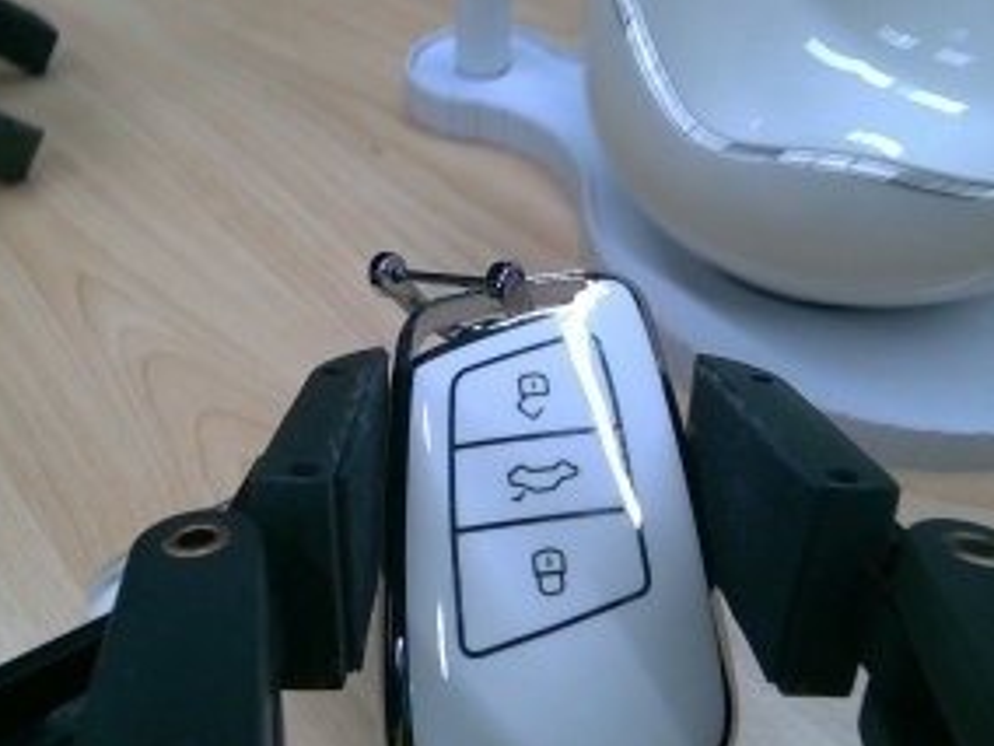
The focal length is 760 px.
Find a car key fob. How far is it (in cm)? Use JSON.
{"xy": [558, 695], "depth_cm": 8.4}
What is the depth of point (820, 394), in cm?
17.9
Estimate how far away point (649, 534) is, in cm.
9.2
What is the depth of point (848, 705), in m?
0.148
